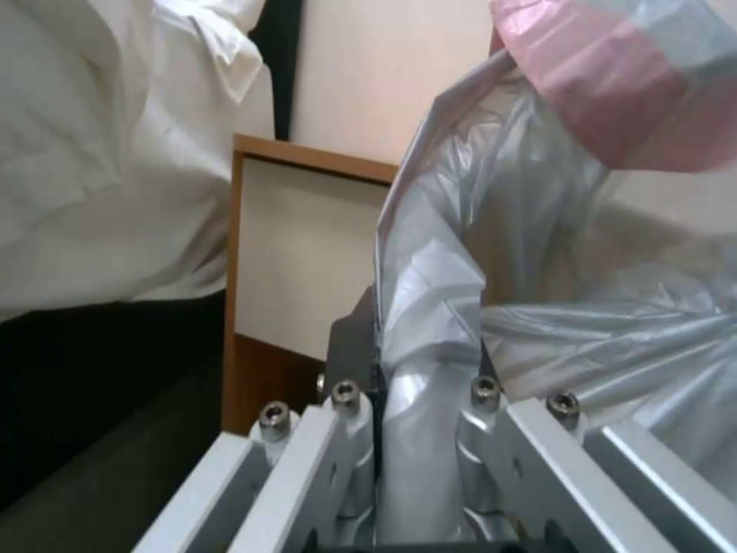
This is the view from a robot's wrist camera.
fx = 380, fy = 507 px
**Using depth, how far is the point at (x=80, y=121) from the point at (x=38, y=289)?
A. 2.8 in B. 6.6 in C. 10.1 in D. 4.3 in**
D. 4.3 in

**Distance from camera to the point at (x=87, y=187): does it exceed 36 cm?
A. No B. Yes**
A. No

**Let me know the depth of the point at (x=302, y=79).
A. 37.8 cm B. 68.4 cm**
B. 68.4 cm

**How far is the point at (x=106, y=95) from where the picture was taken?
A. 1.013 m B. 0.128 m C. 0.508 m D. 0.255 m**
D. 0.255 m

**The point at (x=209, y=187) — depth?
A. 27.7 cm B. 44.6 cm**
B. 44.6 cm

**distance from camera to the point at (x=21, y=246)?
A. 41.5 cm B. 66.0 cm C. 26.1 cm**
C. 26.1 cm

